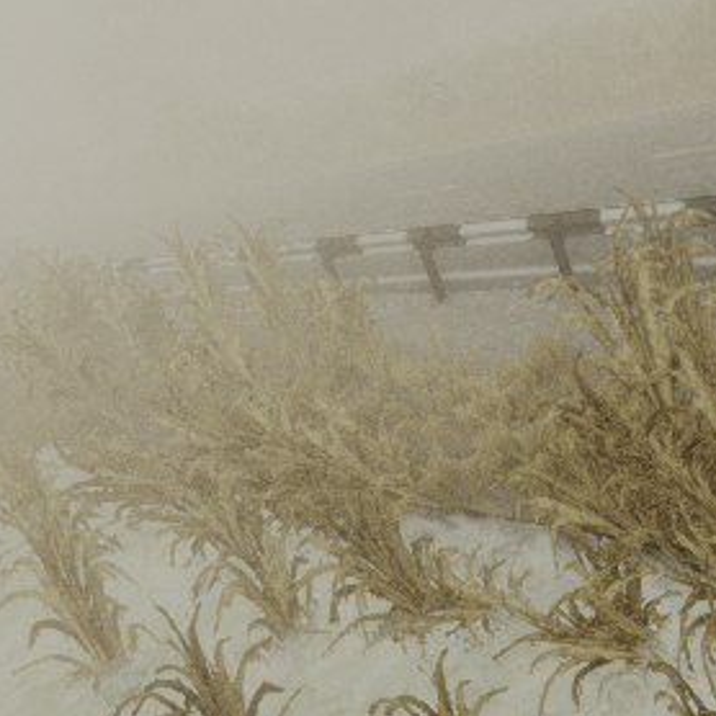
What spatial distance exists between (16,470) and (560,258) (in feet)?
21.2

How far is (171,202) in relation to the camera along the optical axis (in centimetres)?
3032

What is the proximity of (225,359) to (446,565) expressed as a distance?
3682 millimetres

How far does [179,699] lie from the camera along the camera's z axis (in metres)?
7.47

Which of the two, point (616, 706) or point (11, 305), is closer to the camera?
point (616, 706)

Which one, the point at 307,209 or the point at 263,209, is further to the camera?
the point at 263,209

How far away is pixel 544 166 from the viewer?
13846 mm

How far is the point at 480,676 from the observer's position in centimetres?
614

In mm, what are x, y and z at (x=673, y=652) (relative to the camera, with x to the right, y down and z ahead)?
(1954, 1759, 5257)

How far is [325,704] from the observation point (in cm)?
666

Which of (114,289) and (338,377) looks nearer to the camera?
(338,377)

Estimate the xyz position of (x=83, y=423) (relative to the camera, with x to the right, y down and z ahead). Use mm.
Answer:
(-3121, 621, 10866)

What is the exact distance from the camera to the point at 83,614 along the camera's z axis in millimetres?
7105

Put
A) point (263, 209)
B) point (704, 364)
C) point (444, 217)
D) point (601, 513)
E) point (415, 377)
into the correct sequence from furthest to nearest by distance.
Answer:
point (263, 209) → point (444, 217) → point (415, 377) → point (601, 513) → point (704, 364)

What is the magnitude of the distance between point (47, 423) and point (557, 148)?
370 inches

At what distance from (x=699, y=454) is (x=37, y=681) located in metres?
6.13

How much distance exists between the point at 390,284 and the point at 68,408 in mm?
4255

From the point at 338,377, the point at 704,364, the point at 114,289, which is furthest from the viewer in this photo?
the point at 114,289

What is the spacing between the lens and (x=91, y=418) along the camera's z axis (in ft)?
36.0

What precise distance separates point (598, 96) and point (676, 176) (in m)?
9.11

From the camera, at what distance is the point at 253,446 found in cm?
729

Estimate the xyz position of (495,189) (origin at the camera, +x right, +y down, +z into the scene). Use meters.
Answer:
(2.34, -2.89, 13.67)

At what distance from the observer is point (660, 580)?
546 centimetres
